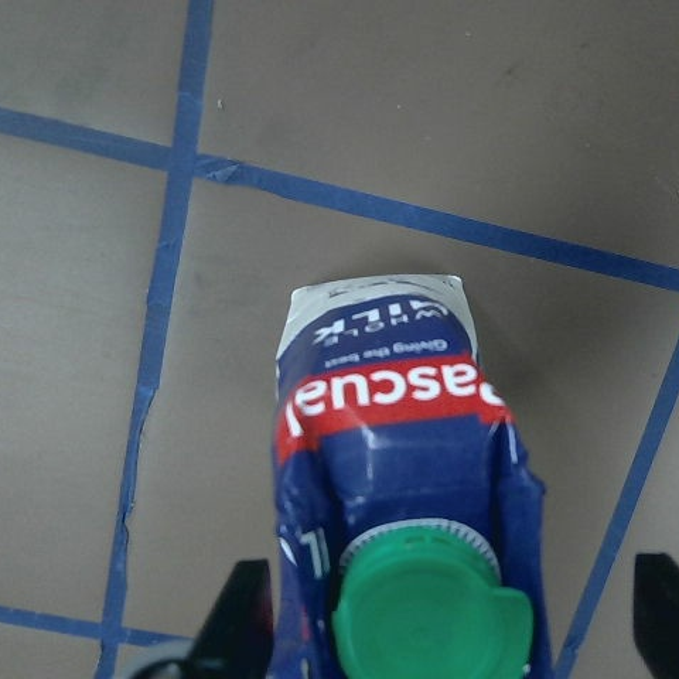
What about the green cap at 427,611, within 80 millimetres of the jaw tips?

yes

